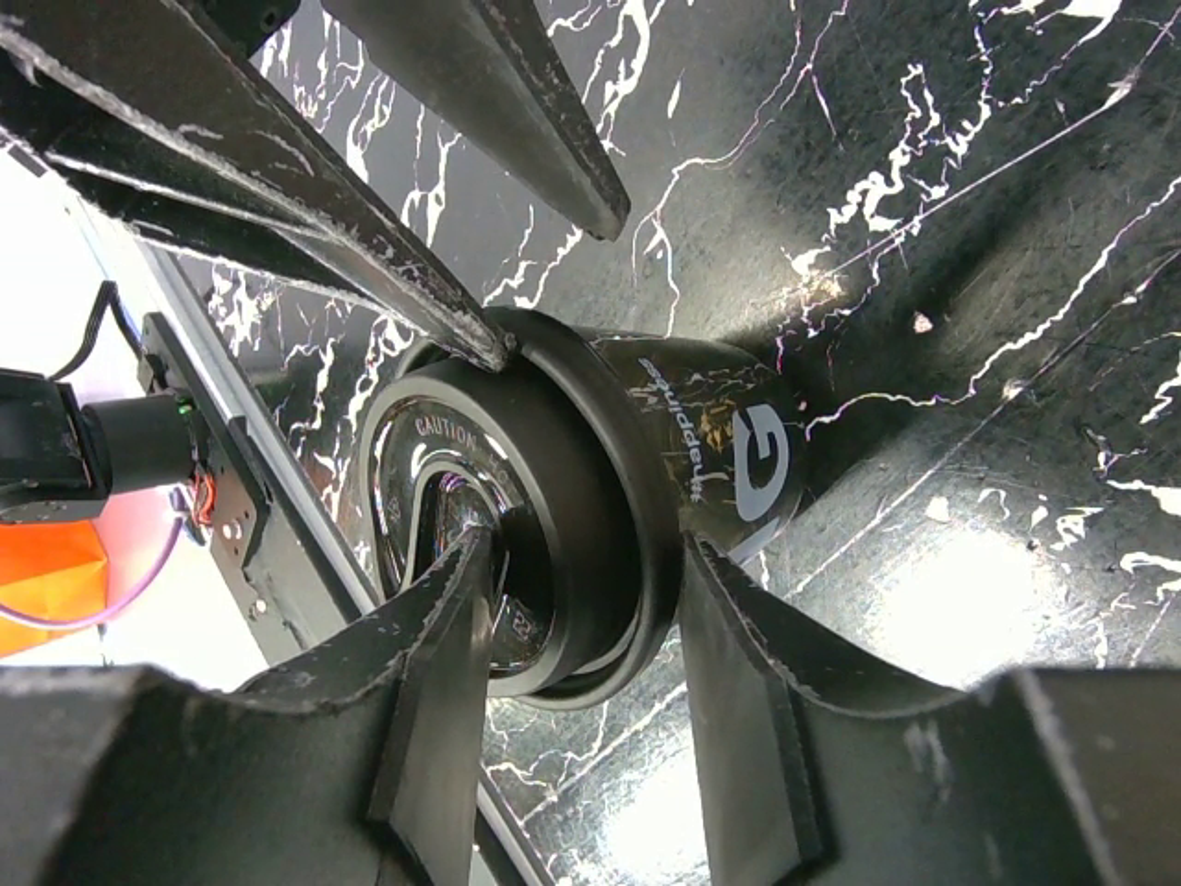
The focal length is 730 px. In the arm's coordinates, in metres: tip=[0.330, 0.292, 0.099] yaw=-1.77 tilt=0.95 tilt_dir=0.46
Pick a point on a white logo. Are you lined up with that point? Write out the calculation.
White logo: pixel (751, 499)
Spot straight below the gripper: (589, 544)
Offset right in the picture ≈ 0.014 m
Offset up in the picture ≈ 0.004 m
Picture right, in the arm's axes = (cos(yaw), sin(yaw)) = (cos(-1.77), sin(-1.77)) = (-0.198, -0.980)
Picture up, in the arm's axes = (-sin(yaw), cos(yaw)) = (0.980, -0.198)
Move = offset right × picture right + offset up × picture up = 0.014 × (-0.198, -0.980) + 0.004 × (0.980, -0.198) = (0.001, -0.015) m
New position = tip + move = (0.330, 0.292) + (0.001, -0.015) = (0.331, 0.277) m
Distance to move = √(0.001² + (-0.015)²) = 0.015 m
Lined up (within 0.02 m)? 0.015 < 0.02, so yes
